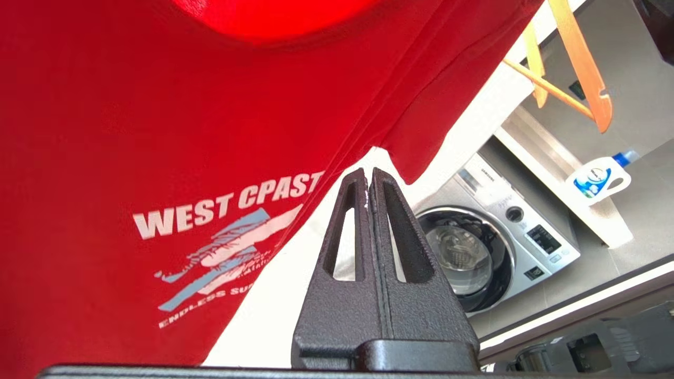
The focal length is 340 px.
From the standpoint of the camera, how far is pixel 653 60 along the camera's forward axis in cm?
130.2

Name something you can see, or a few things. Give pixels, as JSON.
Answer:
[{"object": "detergent bottle", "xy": [601, 179]}, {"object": "washing machine", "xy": [490, 248]}, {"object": "wooden hanger", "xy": [579, 58]}]

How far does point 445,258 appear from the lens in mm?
1476

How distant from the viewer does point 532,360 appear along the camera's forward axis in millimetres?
458
